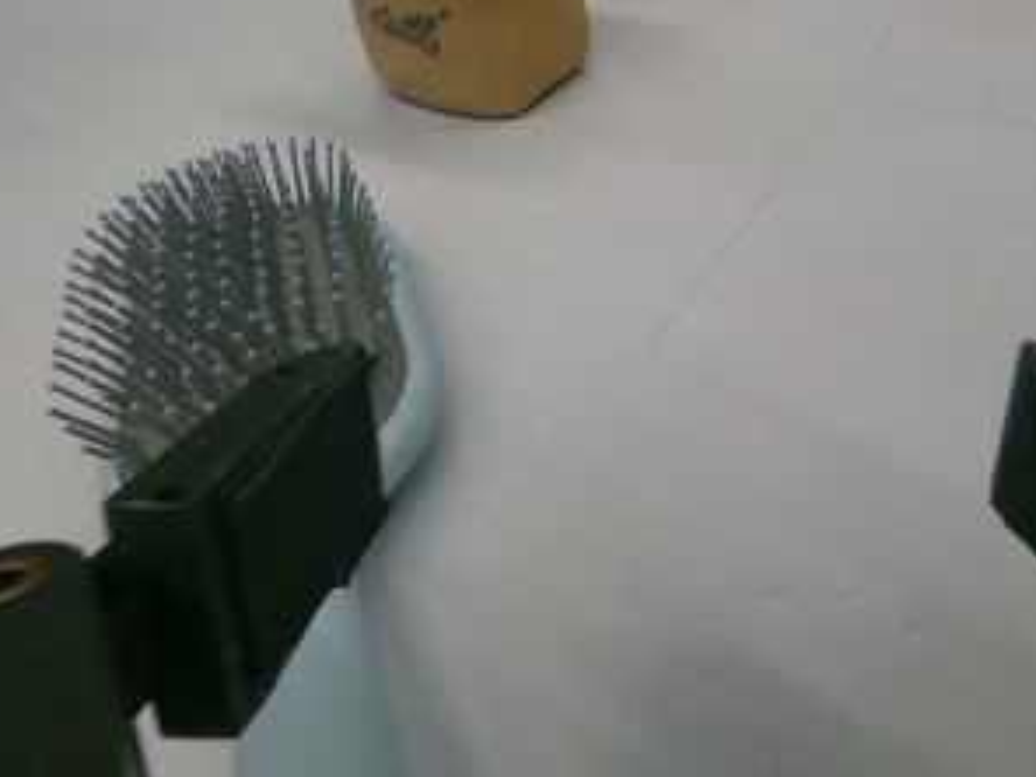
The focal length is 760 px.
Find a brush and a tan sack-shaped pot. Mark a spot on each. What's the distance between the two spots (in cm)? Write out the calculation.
Brush: at (236, 271), depth ≈ 17.4 cm
Tan sack-shaped pot: at (470, 5), depth ≈ 24.4 cm
Gap across the image ≈ 10.2 cm
Depth gap = 24.4 - 17.4 = 7.0 cm
Distance = √(gap across the image² + depth gap²) = √(10.2² + 7.0²) = 12.4 cm
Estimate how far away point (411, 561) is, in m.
0.152
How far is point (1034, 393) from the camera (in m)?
0.087
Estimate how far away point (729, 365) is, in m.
0.180
